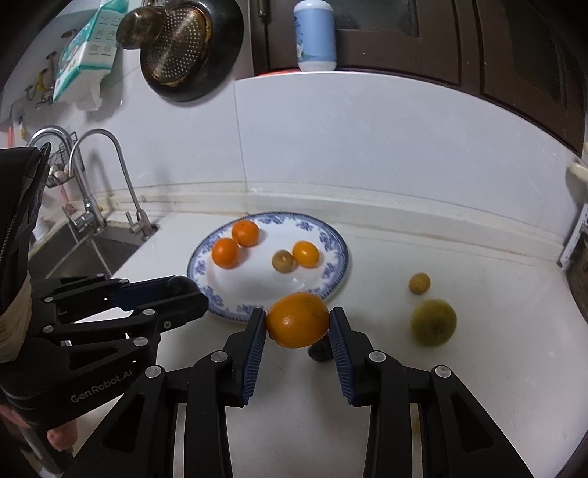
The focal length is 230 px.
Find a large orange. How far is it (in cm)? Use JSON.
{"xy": [298, 319], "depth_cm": 11.0}
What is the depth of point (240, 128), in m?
0.320
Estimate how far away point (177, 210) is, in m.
0.447
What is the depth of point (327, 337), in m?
0.186
